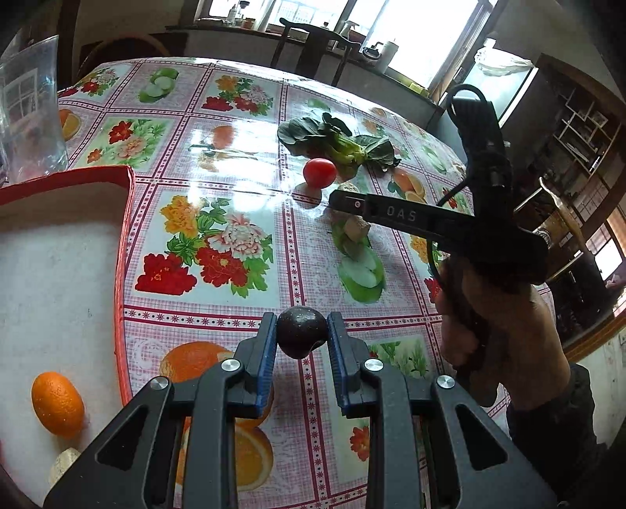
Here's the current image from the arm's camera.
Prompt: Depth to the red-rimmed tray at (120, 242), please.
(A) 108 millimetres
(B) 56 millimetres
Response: (A)

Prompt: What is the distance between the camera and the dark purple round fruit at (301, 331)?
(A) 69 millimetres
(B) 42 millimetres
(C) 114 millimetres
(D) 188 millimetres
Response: (C)

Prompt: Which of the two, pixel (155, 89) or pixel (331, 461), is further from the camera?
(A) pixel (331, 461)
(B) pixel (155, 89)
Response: (B)

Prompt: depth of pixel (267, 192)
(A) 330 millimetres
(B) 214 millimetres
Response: (B)

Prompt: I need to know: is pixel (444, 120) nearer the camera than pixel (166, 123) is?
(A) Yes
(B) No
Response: (B)

